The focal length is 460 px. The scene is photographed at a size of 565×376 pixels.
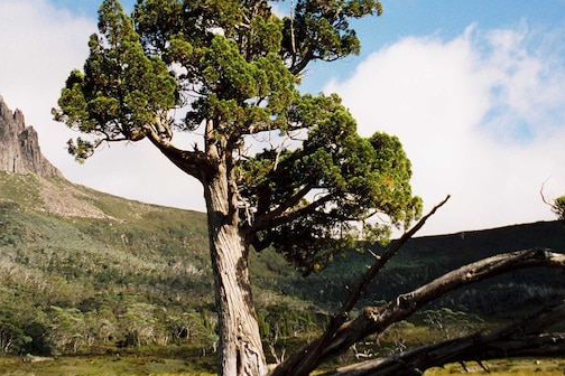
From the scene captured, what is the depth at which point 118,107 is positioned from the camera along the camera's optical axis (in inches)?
407

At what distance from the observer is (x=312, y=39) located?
551 inches

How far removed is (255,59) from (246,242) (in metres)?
4.60

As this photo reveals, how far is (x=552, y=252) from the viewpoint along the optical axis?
8566mm

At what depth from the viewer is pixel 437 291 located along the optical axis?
859 centimetres

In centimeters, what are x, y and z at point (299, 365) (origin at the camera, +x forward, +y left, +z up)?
(928, -30, -340)

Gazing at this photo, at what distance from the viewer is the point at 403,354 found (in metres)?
8.78

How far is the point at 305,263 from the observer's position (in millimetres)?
13119

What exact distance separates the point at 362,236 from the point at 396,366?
139 inches

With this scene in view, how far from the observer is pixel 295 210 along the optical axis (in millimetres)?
11719

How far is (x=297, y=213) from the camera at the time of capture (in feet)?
38.4

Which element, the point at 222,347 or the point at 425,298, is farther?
the point at 222,347

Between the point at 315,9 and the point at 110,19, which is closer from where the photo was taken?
the point at 110,19

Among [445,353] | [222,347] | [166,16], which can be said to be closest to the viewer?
[445,353]

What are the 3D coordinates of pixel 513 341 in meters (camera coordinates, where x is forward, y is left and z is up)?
(8.09, -3.73, -2.47)

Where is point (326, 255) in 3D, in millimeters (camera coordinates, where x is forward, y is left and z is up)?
(13145, -1176, -1829)

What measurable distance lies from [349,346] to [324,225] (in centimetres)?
388

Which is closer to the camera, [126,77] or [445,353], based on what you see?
[445,353]

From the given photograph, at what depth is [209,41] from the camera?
1257 centimetres

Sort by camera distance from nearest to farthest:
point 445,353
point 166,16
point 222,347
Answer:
point 445,353
point 222,347
point 166,16

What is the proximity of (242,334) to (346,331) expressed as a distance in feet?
8.08

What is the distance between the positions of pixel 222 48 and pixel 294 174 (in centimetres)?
341

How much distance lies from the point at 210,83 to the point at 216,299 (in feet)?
16.6
